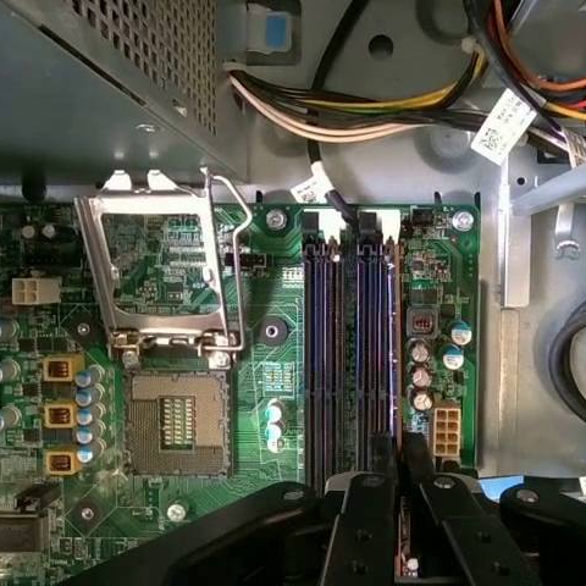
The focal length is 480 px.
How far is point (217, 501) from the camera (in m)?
0.194
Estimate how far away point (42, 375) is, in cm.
19.1
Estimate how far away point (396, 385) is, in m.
0.178
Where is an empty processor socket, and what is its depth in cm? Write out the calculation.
Pixel: (177, 421)
Endpoints: (177, 372), (177, 473)
Apparent size = 473 - 372 = 101 px
Real size ≈ 4.0 cm
Distance = focal length * real size / apparent size = 480 * 4.0 / 101 = 19.0 cm
